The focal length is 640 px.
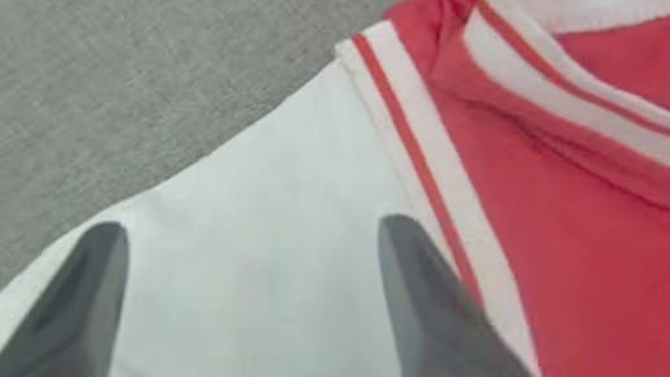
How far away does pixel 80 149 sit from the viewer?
17.3 cm

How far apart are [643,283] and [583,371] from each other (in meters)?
0.027

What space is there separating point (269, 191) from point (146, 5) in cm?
7.0

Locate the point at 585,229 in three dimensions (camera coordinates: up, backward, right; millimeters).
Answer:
(-10, -167, 64)

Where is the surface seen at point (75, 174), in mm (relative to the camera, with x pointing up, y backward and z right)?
(4, -171, -72)

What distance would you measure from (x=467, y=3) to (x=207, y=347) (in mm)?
116

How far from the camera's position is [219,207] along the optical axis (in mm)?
171

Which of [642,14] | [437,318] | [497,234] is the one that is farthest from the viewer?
[497,234]

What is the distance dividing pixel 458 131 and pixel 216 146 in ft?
0.220

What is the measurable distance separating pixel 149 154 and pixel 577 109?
4.38 inches

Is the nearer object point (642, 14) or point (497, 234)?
point (642, 14)

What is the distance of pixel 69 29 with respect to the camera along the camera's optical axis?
18.4 cm

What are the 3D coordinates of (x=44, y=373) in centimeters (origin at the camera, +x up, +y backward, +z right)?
(-2.2, -7.3, -3.5)

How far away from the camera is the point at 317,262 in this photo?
0.171 metres

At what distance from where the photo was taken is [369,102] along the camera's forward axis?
0.588ft

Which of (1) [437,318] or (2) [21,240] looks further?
(2) [21,240]

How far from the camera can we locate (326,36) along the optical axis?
189mm

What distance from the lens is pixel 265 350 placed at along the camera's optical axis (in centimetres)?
16.4

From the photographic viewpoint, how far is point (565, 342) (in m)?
0.162

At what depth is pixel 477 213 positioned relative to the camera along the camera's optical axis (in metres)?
0.171

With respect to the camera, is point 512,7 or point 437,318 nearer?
point 437,318

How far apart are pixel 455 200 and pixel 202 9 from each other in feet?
0.307

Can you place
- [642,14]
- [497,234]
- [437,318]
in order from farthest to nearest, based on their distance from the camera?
[497,234], [642,14], [437,318]
